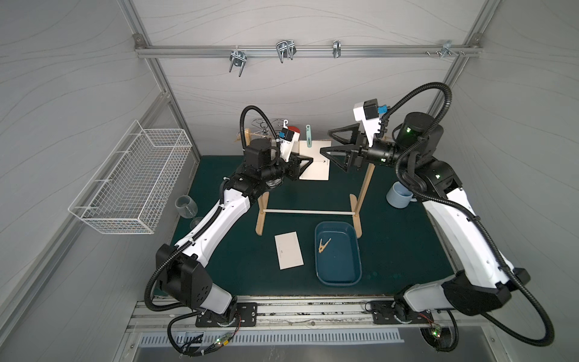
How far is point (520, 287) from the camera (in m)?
0.376
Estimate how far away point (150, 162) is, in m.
0.770
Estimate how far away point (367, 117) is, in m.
0.451
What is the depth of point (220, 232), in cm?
48.0
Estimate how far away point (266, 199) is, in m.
1.047
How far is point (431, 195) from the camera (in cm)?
42.3
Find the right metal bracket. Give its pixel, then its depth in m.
(447, 49), 0.786 m
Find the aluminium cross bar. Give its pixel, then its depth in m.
(469, 50), 0.806 m
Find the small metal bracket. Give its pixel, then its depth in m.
(337, 52), 0.796 m
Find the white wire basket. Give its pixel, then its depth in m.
(142, 173), 0.736 m
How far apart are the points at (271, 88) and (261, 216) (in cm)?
56.2
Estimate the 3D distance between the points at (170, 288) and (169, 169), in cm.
37.3
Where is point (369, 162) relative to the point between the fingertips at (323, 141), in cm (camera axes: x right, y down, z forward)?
10.0, 5.4, -3.5
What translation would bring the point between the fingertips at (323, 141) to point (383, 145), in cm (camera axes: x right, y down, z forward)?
12.4, 1.9, -5.3
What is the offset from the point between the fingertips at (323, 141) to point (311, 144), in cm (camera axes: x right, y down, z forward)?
-2.0, -1.5, 15.4
